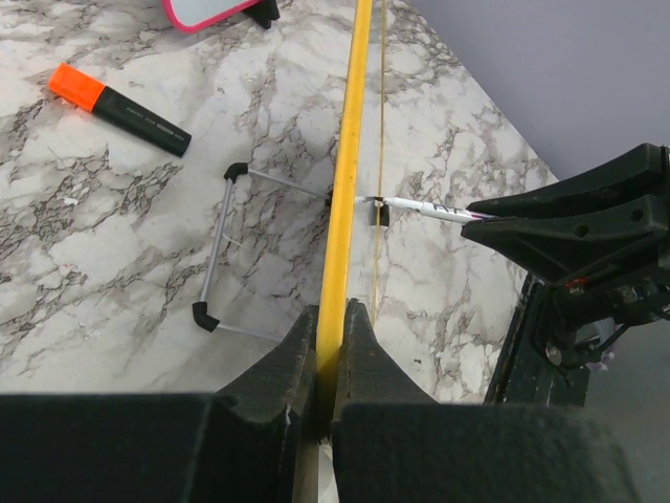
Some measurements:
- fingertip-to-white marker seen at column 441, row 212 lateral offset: 7.1cm right
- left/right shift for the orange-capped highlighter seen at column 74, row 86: 20.1cm left
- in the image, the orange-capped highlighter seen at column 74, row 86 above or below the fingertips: above
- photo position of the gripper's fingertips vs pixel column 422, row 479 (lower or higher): higher
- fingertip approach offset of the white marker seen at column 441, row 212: 15.3cm
